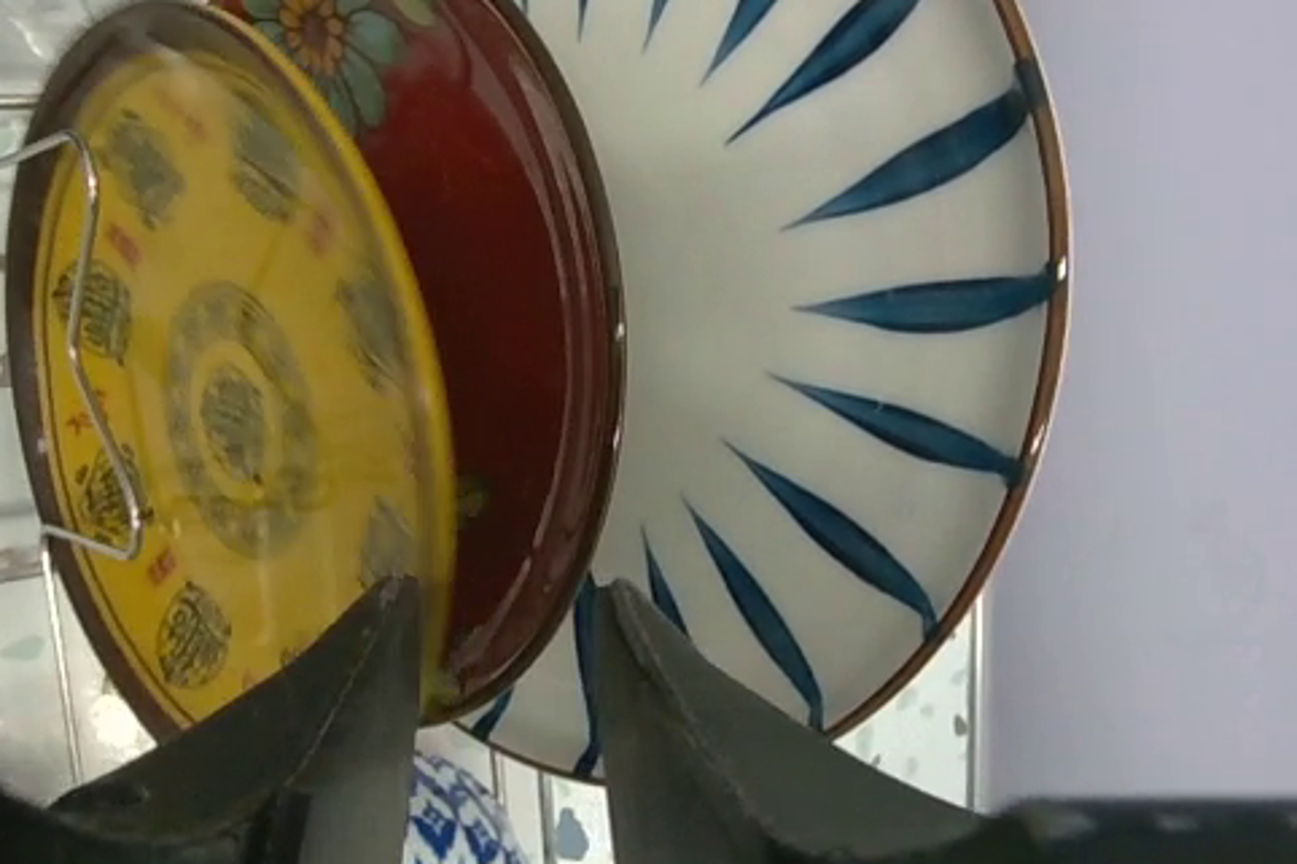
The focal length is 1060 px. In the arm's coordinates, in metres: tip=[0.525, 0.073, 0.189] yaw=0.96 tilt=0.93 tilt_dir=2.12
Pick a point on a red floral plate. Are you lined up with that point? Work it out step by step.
Red floral plate: at (450, 95)
Spot straight below the gripper: (222, 504)
Gap right in the picture ≈ 0.011 m
Gap up in the picture ≈ 0.081 m
Picture right, in the arm's axes = (cos(yaw), sin(yaw)) = (cos(0.96), sin(0.96)) = (0.574, 0.819)
Picture up, in the arm's axes = (-sin(yaw), cos(yaw)) = (-0.819, 0.574)
Move = gap right × picture right + gap up × picture up = 0.011 × (0.574, 0.819) + 0.081 × (-0.819, 0.574) = (-0.060, 0.056) m
Goal = tip + move = (0.525, 0.073) + (-0.060, 0.056) = (0.465, 0.129) m
Length of the move = √((-0.060)² + 0.056²) = 0.082 m
Lined up (within 0.02 m)? 0.082 ≥ 0.02, so no
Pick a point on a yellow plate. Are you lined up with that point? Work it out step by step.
Yellow plate: at (259, 351)
Spot straight below the gripper: (222, 504)
Gap right in the picture ≈ -0.020 m (measured in the arm's xy plane; from this camera angle, the point appears right of the landing spot)
Gap up in the picture ≈ 0.036 m
Picture right, in the arm's axes = (cos(yaw), sin(yaw)) = (cos(0.96), sin(0.96)) = (0.574, 0.819)
Picture up, in the arm's axes = (-sin(yaw), cos(yaw)) = (-0.819, 0.574)
Move = gap right × picture right + gap up × picture up = -0.020 × (0.574, 0.819) + 0.036 × (-0.819, 0.574) = (-0.041, 0.004) m
Goal = tip + move = (0.525, 0.073) + (-0.041, 0.004) = (0.484, 0.077) m
Length of the move = √((-0.041)² + 0.004²) = 0.041 m
Lined up (within 0.02 m)? 0.041 ≥ 0.02, so no
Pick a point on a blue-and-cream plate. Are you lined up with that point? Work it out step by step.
Blue-and-cream plate: at (768, 1)
Spot straight below the gripper: (222, 504)
Gap right in the picture ≈ 0.056 m
Gap up in the picture ≈ 0.096 m
Picture right, in the arm's axes = (cos(yaw), sin(yaw)) = (cos(0.96), sin(0.96)) = (0.574, 0.819)
Picture up, in the arm's axes = (-sin(yaw), cos(yaw)) = (-0.819, 0.574)
Move = gap right × picture right + gap up × picture up = 0.056 × (0.574, 0.819) + 0.096 × (-0.819, 0.574) = (-0.046, 0.101) m
Goal = tip + move = (0.525, 0.073) + (-0.046, 0.101) = (0.479, 0.174) m
Length of the move = √((-0.046)² + 0.101²) = 0.111 m
Lined up (within 0.02 m)? 0.111 ≥ 0.02, so no
